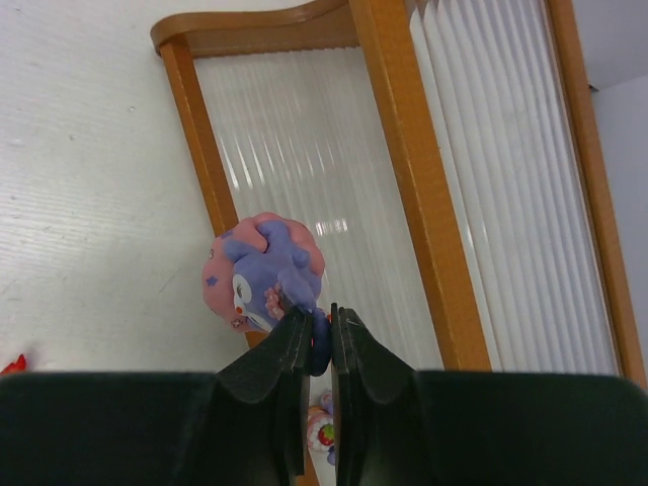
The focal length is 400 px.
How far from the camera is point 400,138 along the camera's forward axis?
0.151 meters

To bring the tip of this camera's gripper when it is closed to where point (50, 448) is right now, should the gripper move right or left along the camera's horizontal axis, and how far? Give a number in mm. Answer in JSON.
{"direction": "left", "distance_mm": 17}

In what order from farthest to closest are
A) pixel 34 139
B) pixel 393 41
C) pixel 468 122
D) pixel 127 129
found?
pixel 127 129 > pixel 34 139 > pixel 468 122 > pixel 393 41

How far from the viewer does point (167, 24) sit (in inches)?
9.07

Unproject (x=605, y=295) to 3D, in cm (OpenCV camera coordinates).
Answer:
(16.3, 3.1, 22.6)

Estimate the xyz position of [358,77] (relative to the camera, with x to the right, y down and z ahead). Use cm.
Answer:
(3.0, -13.6, 32.8)

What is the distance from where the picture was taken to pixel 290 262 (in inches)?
6.10

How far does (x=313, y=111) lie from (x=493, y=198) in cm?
17.2

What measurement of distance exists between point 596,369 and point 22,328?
0.319 m

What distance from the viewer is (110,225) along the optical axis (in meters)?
0.240

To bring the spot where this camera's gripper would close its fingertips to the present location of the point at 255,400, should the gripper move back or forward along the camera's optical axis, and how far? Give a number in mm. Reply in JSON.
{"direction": "back", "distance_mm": 109}

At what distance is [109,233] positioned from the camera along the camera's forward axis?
0.787 feet

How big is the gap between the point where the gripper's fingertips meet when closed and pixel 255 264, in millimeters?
25

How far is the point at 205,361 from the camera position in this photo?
265 millimetres

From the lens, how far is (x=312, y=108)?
0.307 m

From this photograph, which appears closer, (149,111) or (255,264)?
(255,264)

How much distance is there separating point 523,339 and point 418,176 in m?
0.098

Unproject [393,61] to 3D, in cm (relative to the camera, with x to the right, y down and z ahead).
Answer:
(2.7, -6.8, 14.9)

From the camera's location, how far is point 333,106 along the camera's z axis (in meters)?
0.316

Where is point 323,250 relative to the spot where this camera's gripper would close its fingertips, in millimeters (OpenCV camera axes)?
(4, -12, 157)

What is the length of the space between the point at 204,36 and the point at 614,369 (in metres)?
0.315

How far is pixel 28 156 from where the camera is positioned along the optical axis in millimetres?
221

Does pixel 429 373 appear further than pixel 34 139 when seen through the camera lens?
No

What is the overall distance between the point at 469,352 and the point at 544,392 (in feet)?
0.457

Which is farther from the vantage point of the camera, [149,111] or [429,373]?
[149,111]

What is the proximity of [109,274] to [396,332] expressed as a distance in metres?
0.222

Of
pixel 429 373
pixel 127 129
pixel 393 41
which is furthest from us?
pixel 127 129
